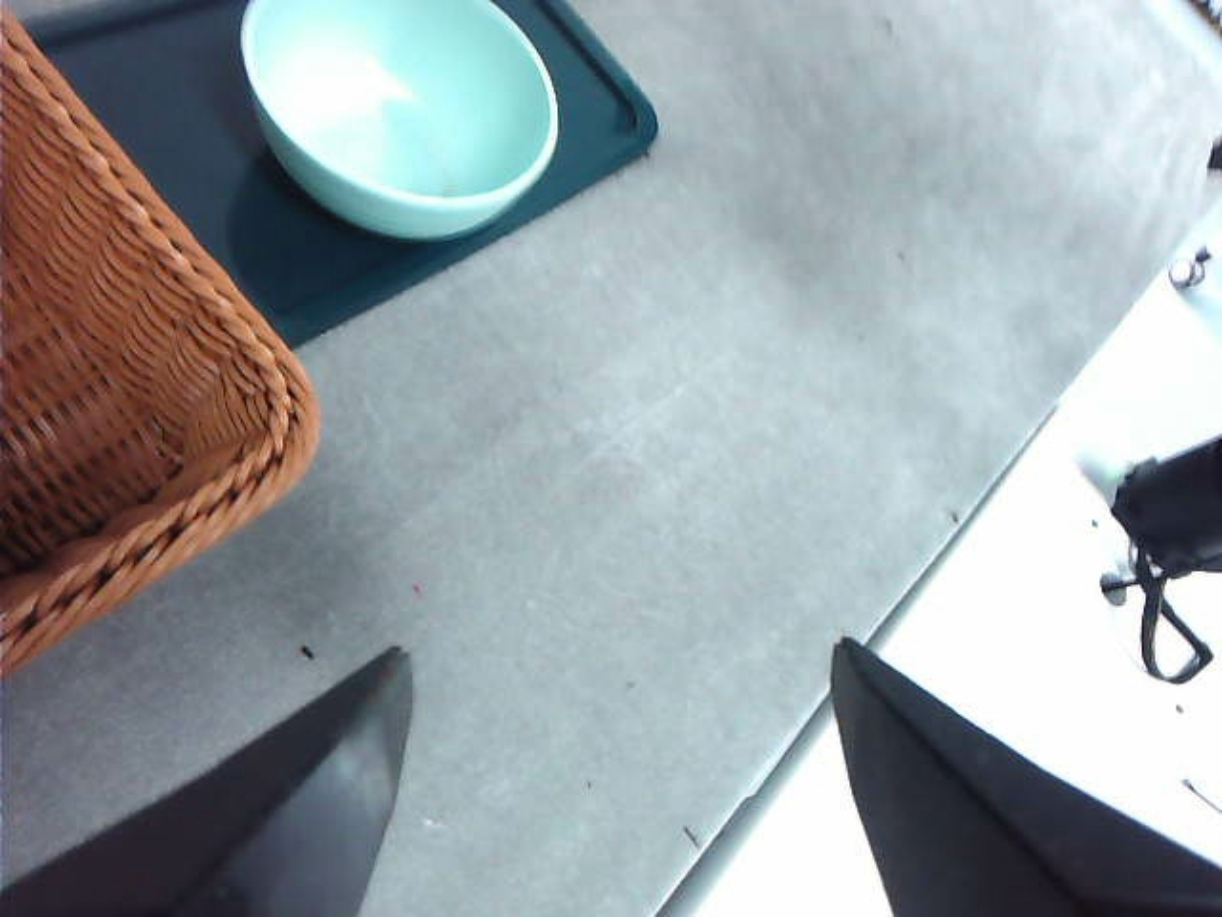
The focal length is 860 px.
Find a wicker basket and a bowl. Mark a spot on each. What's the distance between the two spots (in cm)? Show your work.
Wicker basket: at (159, 411), depth ≈ 29.6 cm
Bowl: at (409, 113), depth ≈ 39.3 cm
Gap in the image plane ≈ 15.3 cm
Depth gap = 39.3 - 29.6 = 9.7 cm
Total distance = √(gap in the image plane² + depth gap²) = √(15.3² + 9.7²) = 18.1 cm
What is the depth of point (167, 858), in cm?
7.4
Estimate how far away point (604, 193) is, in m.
0.434
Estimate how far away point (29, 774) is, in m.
0.257
